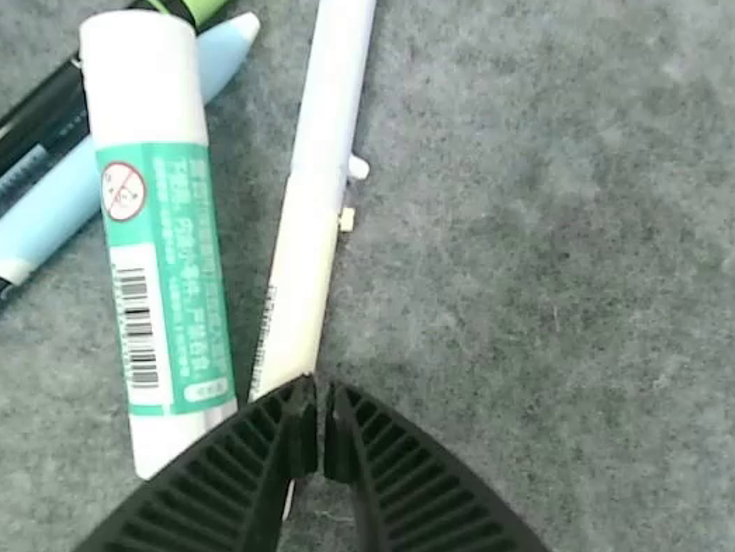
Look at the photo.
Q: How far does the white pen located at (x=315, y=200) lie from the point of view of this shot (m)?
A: Around 0.130 m.
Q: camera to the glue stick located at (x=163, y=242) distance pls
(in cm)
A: Roughly 11.0 cm from the viewpoint.
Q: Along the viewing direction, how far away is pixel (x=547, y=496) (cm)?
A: It's 13.6 cm away.
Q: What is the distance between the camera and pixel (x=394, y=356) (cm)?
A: Somewhere near 13.5 cm.
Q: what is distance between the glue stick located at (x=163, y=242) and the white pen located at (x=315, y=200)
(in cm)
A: approx 3.3 cm
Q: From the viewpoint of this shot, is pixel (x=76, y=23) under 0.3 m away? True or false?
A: True
